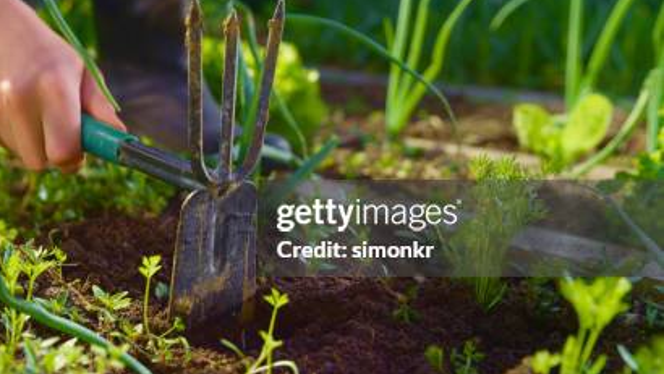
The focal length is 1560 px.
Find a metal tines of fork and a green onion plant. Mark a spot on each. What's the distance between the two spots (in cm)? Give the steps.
Metal tines of fork: pixel (229, 97), depth ≈ 110.1 cm
Green onion plant: pixel (587, 75), depth ≈ 161.4 cm
Gap across the image ≈ 39.2 cm
Depth gap = 161.4 - 110.1 = 51.3 cm
Total distance = √(gap across the image² + depth gap²) = √(39.2² + 51.3²) = 64.6 cm
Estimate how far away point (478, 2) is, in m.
2.189
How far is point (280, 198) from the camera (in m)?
1.361
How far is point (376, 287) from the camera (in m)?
1.225
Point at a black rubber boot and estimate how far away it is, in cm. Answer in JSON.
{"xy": [146, 18], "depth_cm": 168.7}
